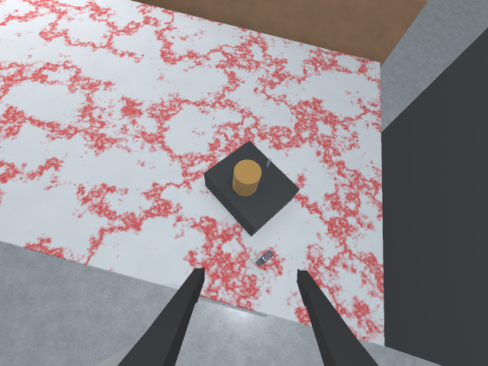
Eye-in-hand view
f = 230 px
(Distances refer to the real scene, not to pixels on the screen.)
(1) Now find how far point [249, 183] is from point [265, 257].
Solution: approx. 0.13 meters
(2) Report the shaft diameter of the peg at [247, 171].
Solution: approx. 0.05 meters
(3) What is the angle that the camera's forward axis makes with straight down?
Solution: approx. 25 degrees
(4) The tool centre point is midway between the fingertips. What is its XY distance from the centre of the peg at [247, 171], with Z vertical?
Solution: approx. 0.18 meters
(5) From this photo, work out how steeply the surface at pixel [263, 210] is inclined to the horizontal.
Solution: approx. 0 degrees
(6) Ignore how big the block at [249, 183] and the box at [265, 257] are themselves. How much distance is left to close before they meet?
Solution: approx. 0.04 meters
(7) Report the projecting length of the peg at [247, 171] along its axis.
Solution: approx. 0.06 meters
